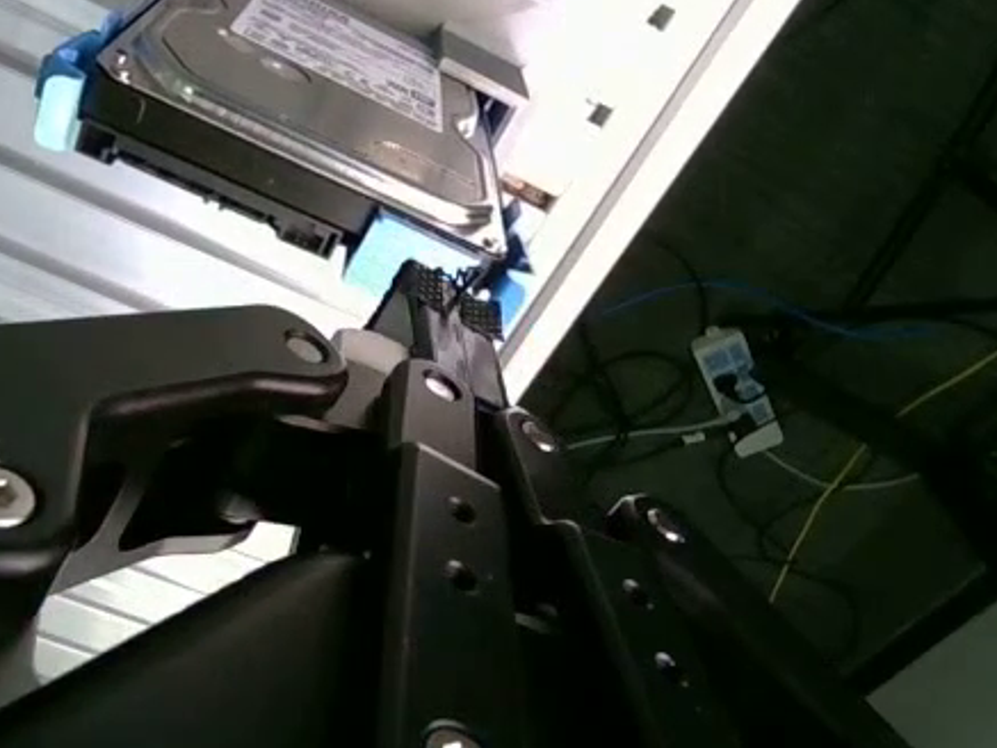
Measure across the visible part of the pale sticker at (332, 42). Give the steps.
Real size ~ 6.1 cm
Endpoints: (249, 2), (442, 95)
Size in pixels = sqrt((442 - 249)**2 + (95 - 2)**2) = 214 px
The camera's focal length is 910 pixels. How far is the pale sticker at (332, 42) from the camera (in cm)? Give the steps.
Distance from the camera = focal length * real size / size in pixels = 910 * 6.1 / 214 = 25.9 cm
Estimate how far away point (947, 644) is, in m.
1.544
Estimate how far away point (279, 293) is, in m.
0.391
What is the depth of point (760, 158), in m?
1.165
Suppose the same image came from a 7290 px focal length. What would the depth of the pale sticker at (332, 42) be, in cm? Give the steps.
Distance from the camera = focal length * real size / size in pixels = 7290 * 6.1 / 214 = 207.8 cm
